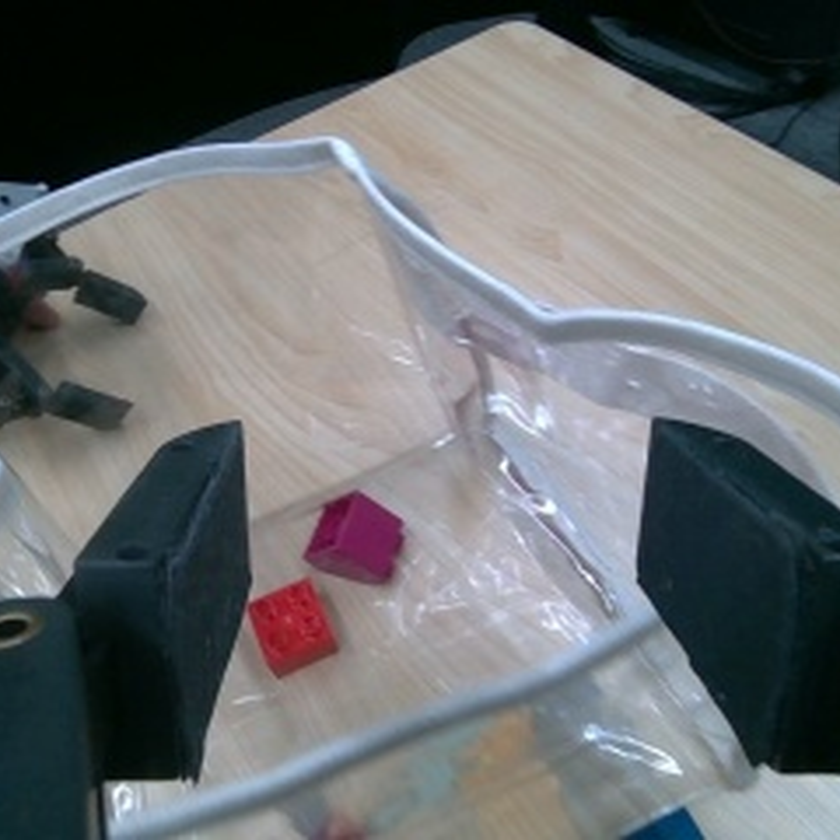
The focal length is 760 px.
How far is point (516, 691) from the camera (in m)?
0.127
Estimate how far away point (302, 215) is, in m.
0.526
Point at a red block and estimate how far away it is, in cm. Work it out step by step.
Location: (285, 614)
Edges: (277, 593), (307, 664)
Span in pixels = sqrt((307 - 277)^2 + (664 - 593)^2) = 77 px
True span ≈ 3.3 cm
Depth = focal length * true span / span in pixels = 760 * 3.3 / 77 = 32.6 cm
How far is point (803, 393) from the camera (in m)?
0.163
